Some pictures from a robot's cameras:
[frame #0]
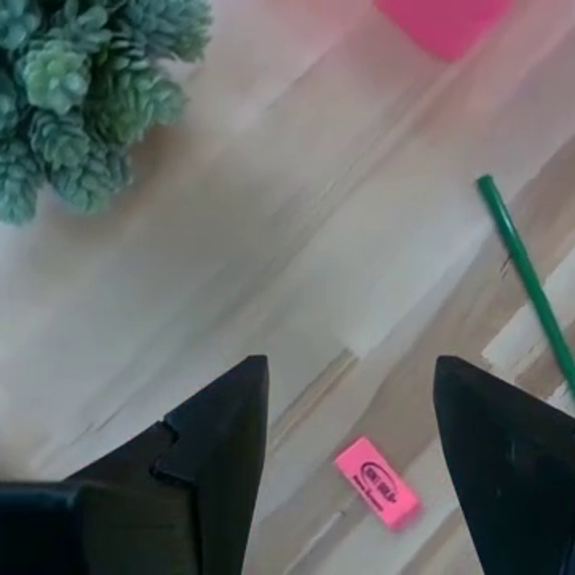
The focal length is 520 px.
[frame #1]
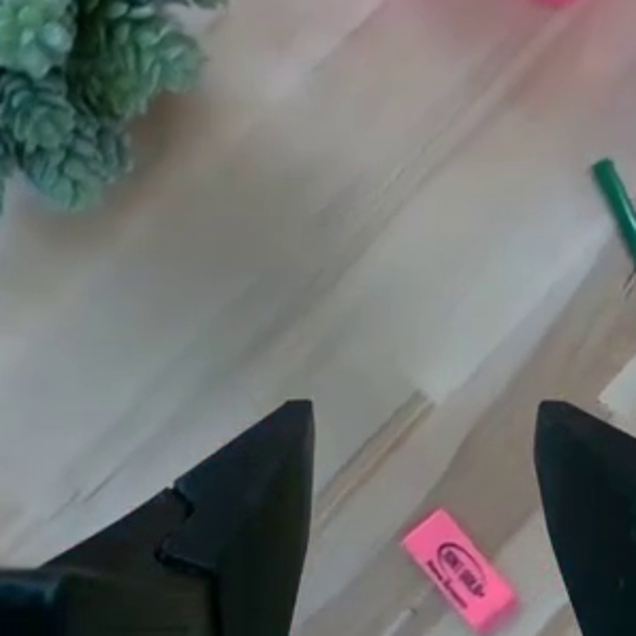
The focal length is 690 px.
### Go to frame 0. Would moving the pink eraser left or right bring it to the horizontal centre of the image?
left

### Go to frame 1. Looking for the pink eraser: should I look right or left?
right

